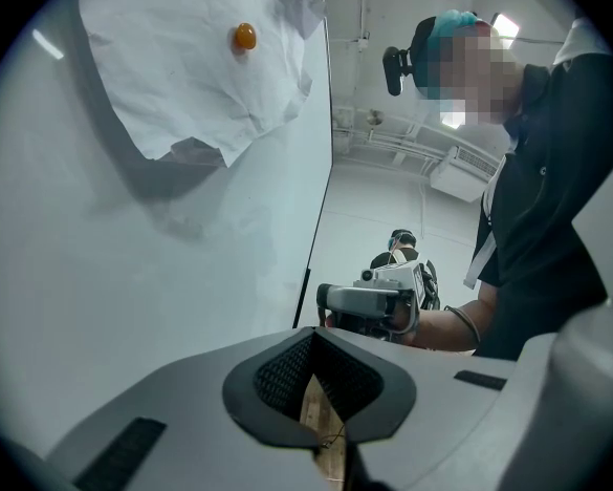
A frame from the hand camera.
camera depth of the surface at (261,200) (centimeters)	26
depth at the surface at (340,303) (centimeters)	15
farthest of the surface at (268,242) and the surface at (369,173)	surface at (369,173)
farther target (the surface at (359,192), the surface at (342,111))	surface at (359,192)
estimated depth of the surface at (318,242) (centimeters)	226
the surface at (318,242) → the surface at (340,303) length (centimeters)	211
